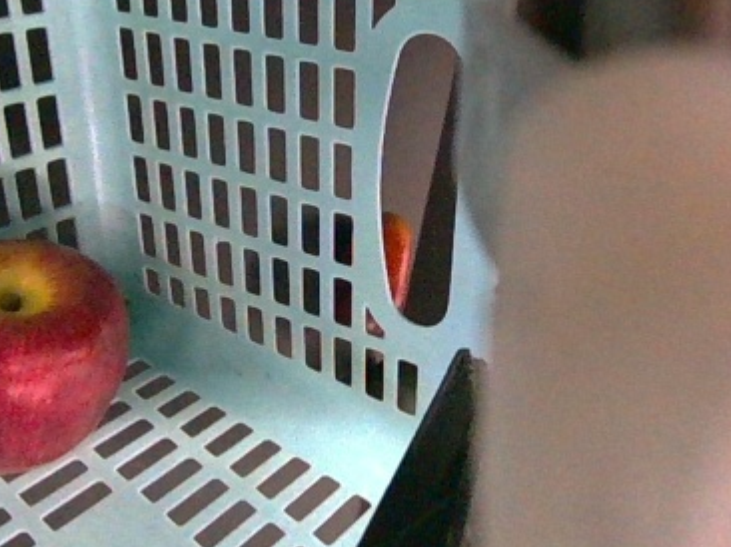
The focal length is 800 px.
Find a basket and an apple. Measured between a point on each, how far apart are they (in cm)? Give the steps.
Basket: at (254, 118), depth ≈ 28.3 cm
Apple: at (2, 354), depth ≈ 26.0 cm
Offset across the image ≈ 11.1 cm
Depth offset = 28.3 - 26.0 = 2.3 cm
Distance = √(offset across the image² + depth offset²) = √(11.1² + 2.3²) = 11.3 cm
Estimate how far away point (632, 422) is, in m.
0.091
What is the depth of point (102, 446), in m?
0.299
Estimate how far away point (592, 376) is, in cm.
9.5
